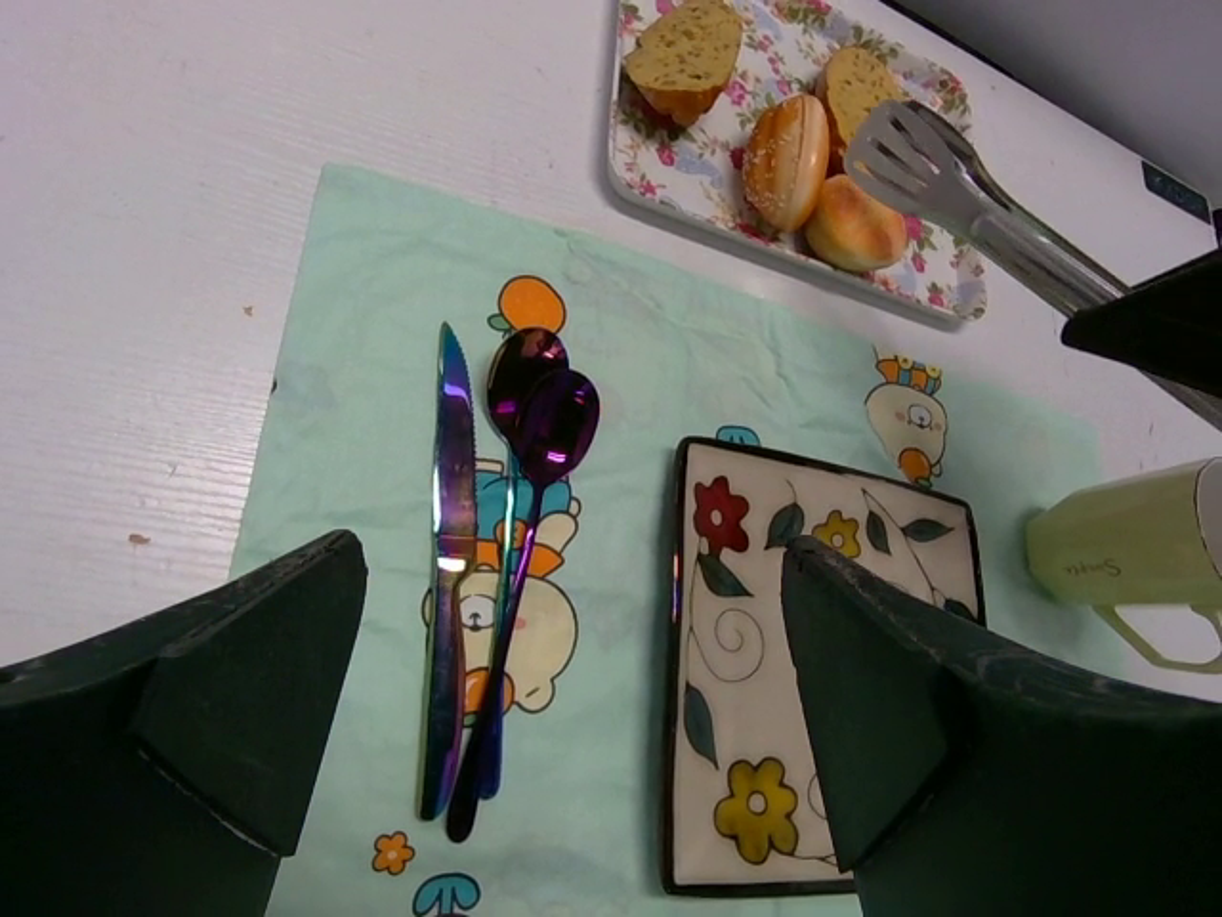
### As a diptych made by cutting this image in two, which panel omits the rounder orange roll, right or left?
left

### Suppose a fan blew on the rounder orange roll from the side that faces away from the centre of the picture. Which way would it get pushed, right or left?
left

